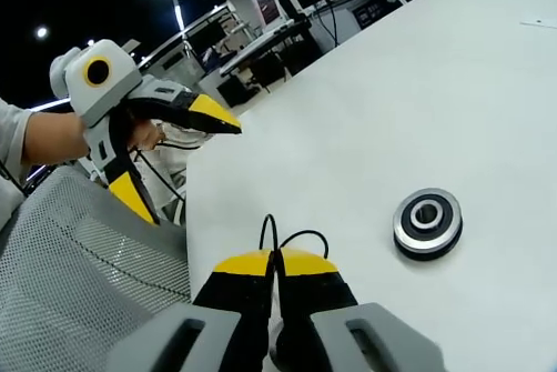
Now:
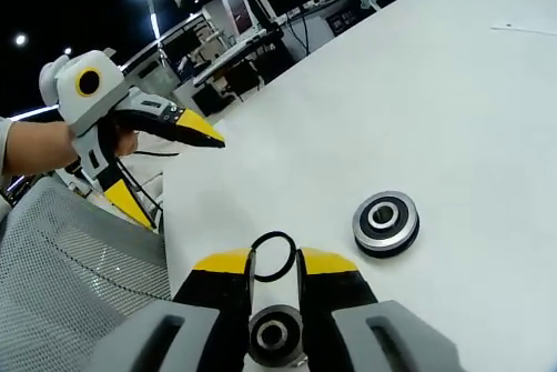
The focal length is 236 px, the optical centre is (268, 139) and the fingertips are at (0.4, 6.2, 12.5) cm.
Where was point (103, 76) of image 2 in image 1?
[113, 65]
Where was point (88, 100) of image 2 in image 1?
[97, 90]
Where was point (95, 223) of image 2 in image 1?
[114, 214]
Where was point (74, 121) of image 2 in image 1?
[85, 112]
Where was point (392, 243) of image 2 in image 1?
[436, 245]
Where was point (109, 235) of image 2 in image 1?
[128, 227]
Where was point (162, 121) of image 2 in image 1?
[174, 107]
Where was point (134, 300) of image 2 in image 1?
[153, 293]
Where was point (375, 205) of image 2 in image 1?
[418, 203]
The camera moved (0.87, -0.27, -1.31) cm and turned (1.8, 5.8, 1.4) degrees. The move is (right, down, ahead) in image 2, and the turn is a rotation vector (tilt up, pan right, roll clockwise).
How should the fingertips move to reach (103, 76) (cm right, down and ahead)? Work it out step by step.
Same point in image 1: (113, 65)
Lens distortion: too large to triangulate
Depth by eye ≈ 17.9 cm
Right of the camera ≈ -15.8 cm
Down from the camera ≈ -6.0 cm
Offset = (right, down, depth) - fingertips = (-15.8, -6.0, 17.9) - (0.4, 6.2, 12.5) = (-16.2, -12.2, 5.4) cm
Between the fingers? no
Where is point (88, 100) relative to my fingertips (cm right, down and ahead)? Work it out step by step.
Same point in image 1: (97, 90)
Lens distortion: too large to triangulate
Depth by eye ≈ 17.0 cm
Right of the camera ≈ -16.8 cm
Down from the camera ≈ -3.6 cm
Offset = (right, down, depth) - fingertips = (-16.8, -3.6, 17.0) - (0.4, 6.2, 12.5) = (-17.2, -9.8, 4.5) cm
Between the fingers? no
